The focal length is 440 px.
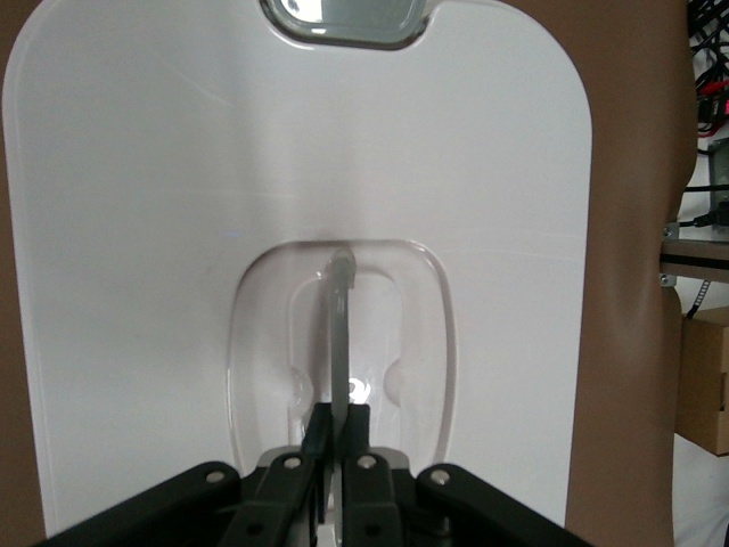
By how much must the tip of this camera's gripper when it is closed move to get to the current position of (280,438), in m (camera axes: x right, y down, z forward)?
(-0.026, 0.003, 0.017)

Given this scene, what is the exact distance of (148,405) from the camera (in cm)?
17.2

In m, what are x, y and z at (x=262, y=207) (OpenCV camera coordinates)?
(-0.040, -0.027, 0.167)

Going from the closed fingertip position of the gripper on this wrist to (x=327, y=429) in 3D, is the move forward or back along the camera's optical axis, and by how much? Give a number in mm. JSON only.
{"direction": "back", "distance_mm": 21}

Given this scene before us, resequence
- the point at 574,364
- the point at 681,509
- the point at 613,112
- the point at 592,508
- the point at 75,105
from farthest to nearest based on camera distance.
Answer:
the point at 681,509 → the point at 592,508 → the point at 613,112 → the point at 574,364 → the point at 75,105

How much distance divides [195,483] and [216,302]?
0.076 metres

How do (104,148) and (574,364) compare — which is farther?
(574,364)

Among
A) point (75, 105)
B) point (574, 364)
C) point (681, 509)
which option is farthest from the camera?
point (681, 509)

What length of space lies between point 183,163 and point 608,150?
0.502 meters

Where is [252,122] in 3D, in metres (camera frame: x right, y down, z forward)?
(-0.042, -0.057, 0.161)

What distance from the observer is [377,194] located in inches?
6.82

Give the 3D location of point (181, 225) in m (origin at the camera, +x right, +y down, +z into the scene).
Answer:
(-0.069, -0.020, 0.163)

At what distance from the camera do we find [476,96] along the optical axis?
0.174 meters

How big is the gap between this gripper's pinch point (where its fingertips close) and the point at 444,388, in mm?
53

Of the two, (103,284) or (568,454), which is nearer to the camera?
(103,284)

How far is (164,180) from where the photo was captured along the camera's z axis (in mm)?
160

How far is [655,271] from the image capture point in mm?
547

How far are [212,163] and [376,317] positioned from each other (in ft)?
0.283

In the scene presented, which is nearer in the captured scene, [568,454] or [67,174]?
[67,174]

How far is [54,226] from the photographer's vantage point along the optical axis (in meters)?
0.158

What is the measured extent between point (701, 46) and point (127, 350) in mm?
684

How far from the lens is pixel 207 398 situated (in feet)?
0.573

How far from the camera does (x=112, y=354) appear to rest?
0.166 m

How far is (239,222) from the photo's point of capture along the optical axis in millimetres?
166

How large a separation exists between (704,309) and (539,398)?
0.527 meters

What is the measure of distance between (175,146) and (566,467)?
0.723 ft

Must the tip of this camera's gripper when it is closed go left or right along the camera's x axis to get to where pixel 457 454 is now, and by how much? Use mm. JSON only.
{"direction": "right", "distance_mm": 50}
